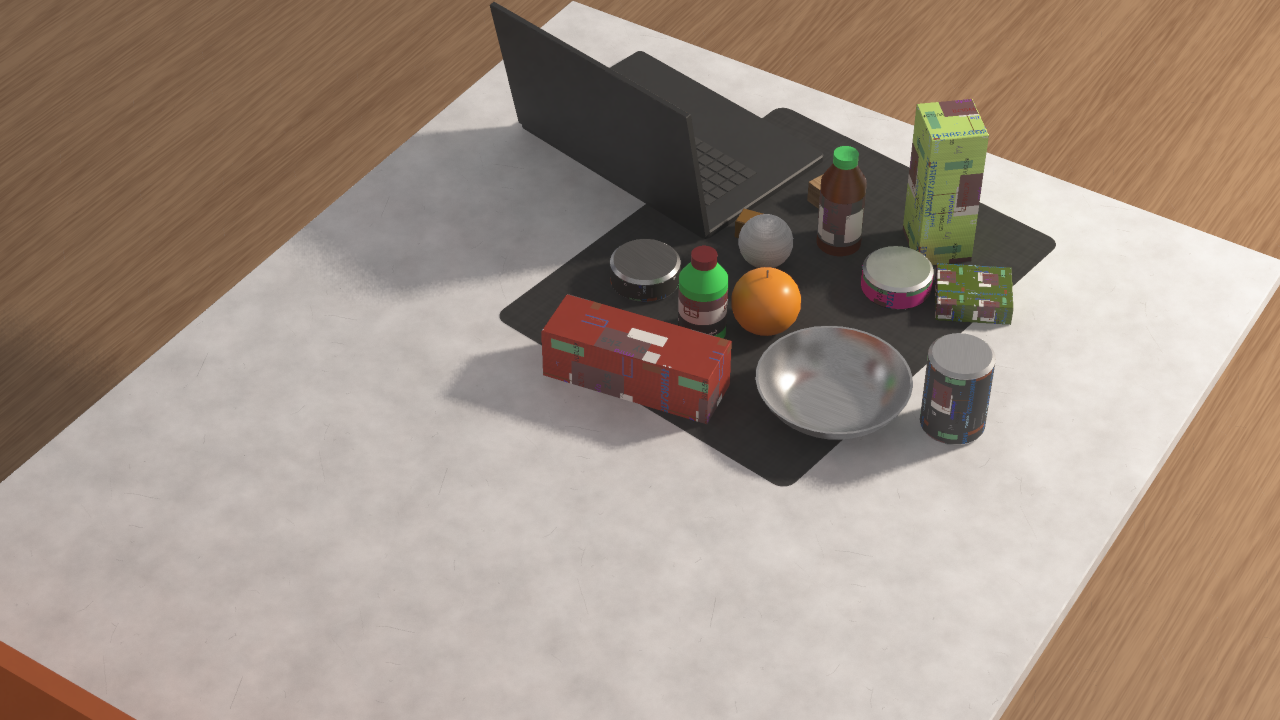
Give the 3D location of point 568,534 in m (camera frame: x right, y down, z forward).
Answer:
(-0.077, 0.188, 2.315)

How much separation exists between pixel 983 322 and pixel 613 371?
459 mm

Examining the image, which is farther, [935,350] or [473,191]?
[473,191]

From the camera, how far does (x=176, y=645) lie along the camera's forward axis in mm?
2202

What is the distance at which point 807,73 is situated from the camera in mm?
4067

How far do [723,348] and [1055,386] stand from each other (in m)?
0.393

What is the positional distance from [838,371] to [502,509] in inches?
17.08

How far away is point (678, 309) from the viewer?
2.526 m

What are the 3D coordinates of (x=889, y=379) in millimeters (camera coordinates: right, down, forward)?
(285, 22, 2460)

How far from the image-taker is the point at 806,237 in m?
2.680

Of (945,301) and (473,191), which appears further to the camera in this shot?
(473,191)

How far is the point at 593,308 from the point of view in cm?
247.6

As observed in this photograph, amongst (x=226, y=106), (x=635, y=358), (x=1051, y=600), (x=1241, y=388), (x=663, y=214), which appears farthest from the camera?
(x=226, y=106)

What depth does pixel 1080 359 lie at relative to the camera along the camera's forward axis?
251.9cm

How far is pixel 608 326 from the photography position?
8.049ft

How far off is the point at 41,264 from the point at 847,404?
5.735 feet

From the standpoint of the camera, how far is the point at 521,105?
279.9cm

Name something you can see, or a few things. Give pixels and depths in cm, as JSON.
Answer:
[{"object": "laptop", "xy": [648, 128], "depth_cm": 259.0}, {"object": "box", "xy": [636, 358], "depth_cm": 241.5}]
